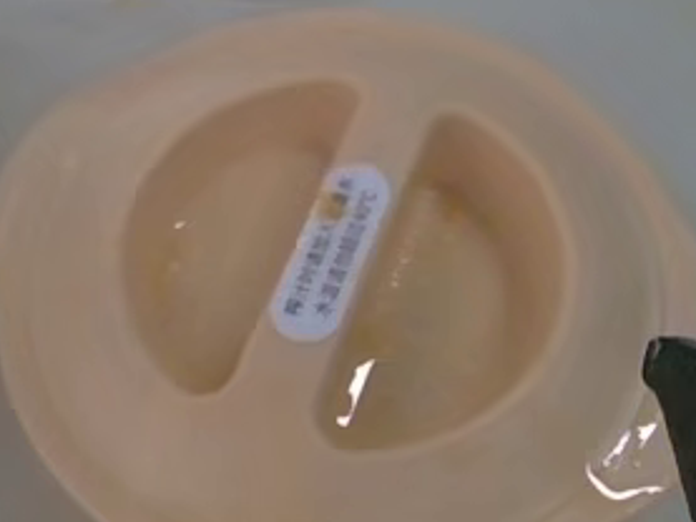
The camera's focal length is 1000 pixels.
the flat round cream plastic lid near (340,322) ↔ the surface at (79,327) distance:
5 centimeters
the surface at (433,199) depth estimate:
20 centimeters
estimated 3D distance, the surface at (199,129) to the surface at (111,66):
5 centimeters
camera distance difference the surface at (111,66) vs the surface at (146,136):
4 centimeters
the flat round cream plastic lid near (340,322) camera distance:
17 centimeters
